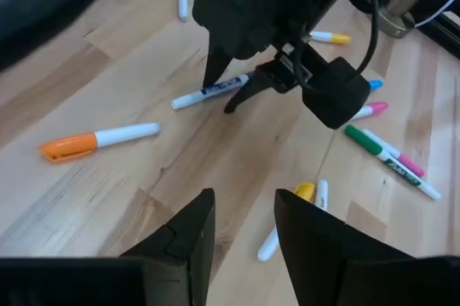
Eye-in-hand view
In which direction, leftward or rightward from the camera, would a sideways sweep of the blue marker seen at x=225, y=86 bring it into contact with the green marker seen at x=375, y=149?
rightward

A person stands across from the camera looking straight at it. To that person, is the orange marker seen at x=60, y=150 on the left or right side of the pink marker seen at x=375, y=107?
right

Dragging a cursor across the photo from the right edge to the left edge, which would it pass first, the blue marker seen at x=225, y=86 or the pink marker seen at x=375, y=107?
the pink marker

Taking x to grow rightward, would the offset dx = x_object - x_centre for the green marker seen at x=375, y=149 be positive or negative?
positive

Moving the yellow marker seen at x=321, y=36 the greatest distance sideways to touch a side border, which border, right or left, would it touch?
left

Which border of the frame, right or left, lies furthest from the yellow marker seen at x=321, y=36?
left

